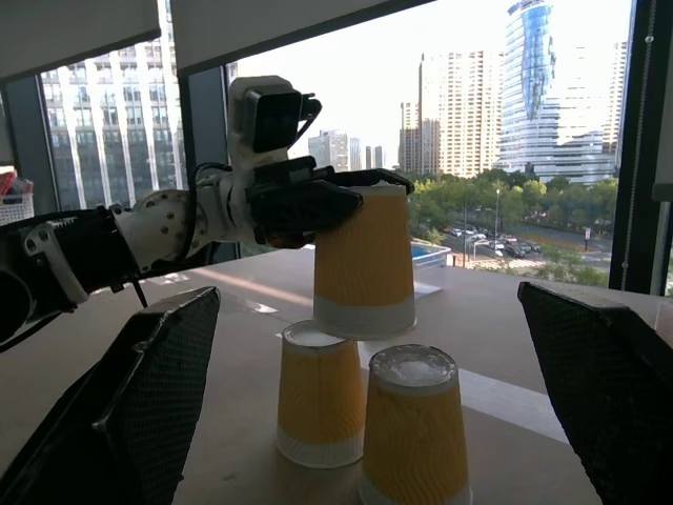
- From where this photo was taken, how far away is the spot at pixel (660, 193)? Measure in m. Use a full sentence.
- The scene depth at the spot at pixel (660, 193) is 0.715m.
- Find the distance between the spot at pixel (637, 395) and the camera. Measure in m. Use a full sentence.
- The camera sees the spot at pixel (637, 395) at a depth of 0.063m.
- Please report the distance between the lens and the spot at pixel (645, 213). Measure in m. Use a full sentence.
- The scene depth at the spot at pixel (645, 213) is 0.743m.
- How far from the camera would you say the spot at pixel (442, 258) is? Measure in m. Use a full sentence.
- The spot at pixel (442, 258) lies at roughly 0.647m from the camera.
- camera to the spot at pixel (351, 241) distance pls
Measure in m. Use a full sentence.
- The camera sees the spot at pixel (351, 241) at a depth of 0.254m.
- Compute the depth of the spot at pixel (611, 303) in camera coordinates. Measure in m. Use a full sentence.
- The camera's distance to the spot at pixel (611, 303) comes out to 0.076m.
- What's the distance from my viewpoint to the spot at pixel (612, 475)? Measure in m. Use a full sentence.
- The depth of the spot at pixel (612, 475) is 0.069m.
